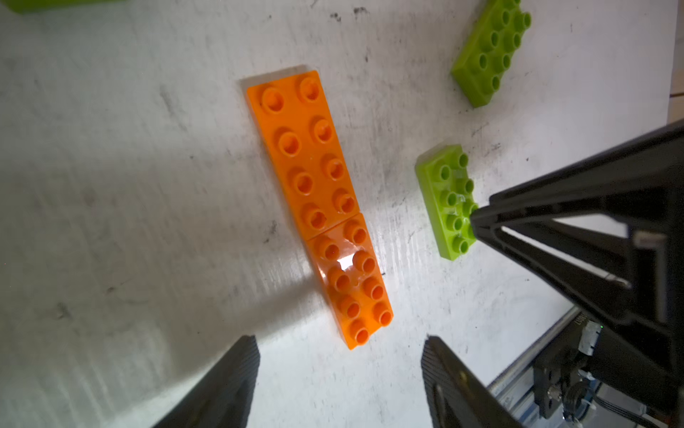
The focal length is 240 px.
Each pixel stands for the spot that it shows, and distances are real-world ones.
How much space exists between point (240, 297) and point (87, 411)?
0.063 metres

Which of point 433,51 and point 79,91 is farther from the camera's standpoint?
point 433,51

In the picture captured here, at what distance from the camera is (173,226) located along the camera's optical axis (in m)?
0.094

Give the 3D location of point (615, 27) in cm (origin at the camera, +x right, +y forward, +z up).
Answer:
(26.6, 23.0, 16.8)

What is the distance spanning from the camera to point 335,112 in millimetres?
118

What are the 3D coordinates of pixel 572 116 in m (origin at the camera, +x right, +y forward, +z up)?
(0.211, 0.216, 0.082)

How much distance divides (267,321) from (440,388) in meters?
0.078

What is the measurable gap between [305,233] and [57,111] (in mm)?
91

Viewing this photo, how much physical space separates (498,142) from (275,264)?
0.175 m

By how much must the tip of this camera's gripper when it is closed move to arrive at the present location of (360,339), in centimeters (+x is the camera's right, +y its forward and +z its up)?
(1.1, 3.1, -1.2)

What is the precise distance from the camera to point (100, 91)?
8.0 centimetres

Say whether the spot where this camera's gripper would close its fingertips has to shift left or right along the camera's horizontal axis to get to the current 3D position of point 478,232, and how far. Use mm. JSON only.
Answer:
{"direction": "right", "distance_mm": 78}

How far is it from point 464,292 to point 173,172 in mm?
193

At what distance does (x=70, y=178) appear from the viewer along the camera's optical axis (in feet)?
0.262

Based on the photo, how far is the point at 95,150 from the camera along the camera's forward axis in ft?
0.267

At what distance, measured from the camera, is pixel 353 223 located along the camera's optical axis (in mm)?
117

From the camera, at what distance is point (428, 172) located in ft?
0.454

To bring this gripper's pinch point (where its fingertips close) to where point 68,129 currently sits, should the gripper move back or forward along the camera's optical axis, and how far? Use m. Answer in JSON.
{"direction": "back", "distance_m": 0.017}

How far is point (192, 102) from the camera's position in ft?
0.301

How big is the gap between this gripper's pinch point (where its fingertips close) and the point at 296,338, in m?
0.037

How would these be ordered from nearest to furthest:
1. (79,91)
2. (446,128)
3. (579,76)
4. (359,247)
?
(79,91) < (359,247) < (446,128) < (579,76)

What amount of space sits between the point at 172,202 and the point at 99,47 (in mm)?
52

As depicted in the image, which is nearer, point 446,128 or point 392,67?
point 392,67

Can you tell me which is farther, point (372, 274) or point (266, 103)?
point (372, 274)

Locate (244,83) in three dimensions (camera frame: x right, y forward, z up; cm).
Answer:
(-4.0, 9.9, 5.0)

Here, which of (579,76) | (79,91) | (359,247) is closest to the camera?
(79,91)

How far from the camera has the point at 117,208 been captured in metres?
0.086
